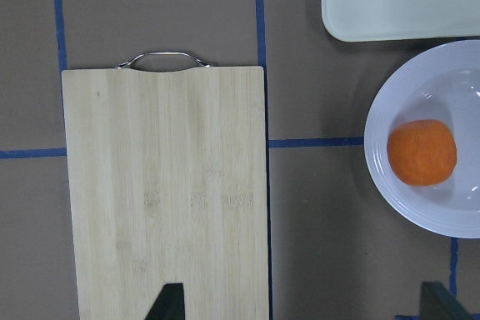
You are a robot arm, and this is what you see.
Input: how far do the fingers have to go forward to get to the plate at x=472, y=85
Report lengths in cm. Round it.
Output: 31 cm
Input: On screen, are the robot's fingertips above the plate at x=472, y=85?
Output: no
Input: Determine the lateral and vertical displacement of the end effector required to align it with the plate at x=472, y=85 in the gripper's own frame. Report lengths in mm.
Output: 225 mm right / 104 mm up
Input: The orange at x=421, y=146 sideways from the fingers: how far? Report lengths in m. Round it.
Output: 0.16 m right
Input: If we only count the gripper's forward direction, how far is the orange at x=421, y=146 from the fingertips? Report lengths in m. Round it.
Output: 0.29 m
